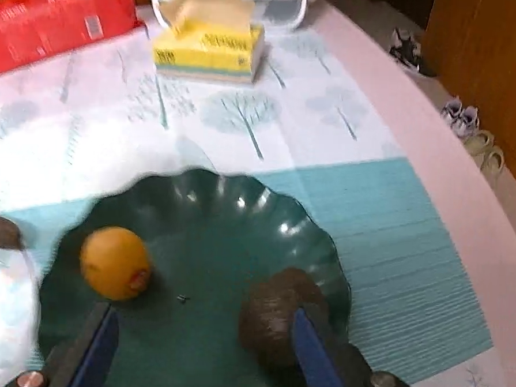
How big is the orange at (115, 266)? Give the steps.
Physical span ≈ 5.5 cm
Opposite edges: (106, 228), (123, 299)
Span in pixels = √((123 − 106)² + (299 − 228)²) = 73 px
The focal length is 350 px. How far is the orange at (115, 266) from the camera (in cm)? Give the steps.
Distance from the camera = focal length × physical span / span in pixels = 350 × 5.5 / 73 = 26.4 cm
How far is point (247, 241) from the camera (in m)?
0.294
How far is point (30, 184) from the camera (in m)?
0.358
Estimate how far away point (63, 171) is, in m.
0.367
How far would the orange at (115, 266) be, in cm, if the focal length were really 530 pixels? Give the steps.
Distance from the camera = focal length × physical span / span in pixels = 530 × 5.5 / 73 = 39.9 cm
